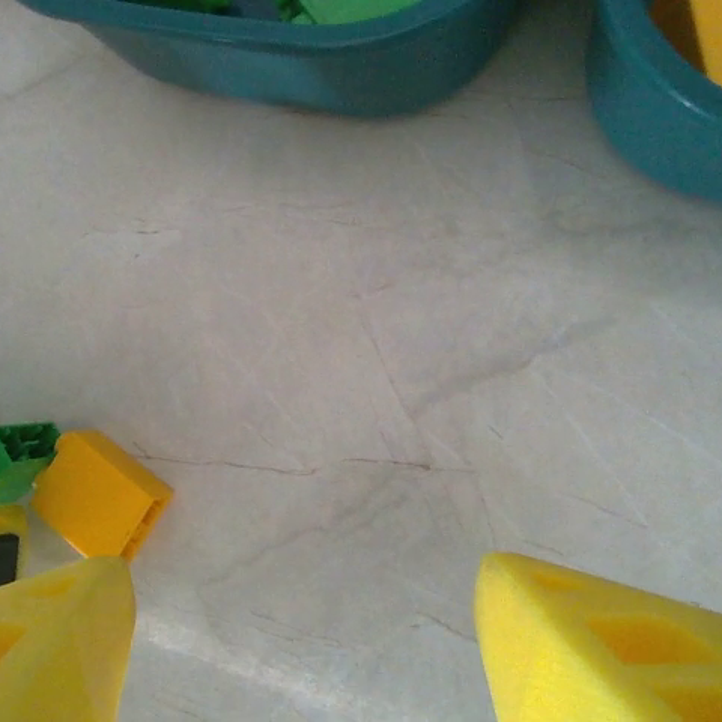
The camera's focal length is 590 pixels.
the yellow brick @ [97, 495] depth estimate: 0.198 m
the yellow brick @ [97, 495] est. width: 0.040 m
